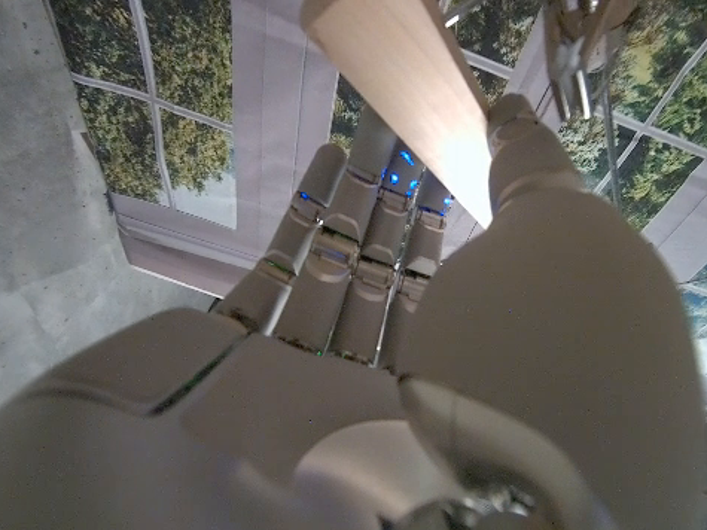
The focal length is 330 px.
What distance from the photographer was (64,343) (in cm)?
81.7

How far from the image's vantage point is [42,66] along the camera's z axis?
0.593 metres

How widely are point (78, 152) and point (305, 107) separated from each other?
45.6 cm

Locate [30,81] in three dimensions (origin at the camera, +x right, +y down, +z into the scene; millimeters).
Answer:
(-514, -271, 609)

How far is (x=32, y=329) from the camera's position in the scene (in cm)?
72.4

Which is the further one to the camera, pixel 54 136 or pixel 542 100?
pixel 54 136

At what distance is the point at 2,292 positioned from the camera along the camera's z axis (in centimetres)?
65.0

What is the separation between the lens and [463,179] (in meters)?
0.125

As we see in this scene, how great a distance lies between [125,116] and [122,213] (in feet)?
0.708

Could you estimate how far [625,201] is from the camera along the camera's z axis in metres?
0.515

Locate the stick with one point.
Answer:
(407,81)

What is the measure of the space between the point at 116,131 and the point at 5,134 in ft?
0.481

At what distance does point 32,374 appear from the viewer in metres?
0.750

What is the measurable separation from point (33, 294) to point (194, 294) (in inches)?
28.24

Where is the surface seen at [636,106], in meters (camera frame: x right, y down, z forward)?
(0.405, -0.209, 0.438)

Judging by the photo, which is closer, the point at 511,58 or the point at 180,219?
the point at 511,58

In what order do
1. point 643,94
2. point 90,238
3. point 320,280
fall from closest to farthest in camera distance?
point 320,280, point 643,94, point 90,238

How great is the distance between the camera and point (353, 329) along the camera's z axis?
0.358ft
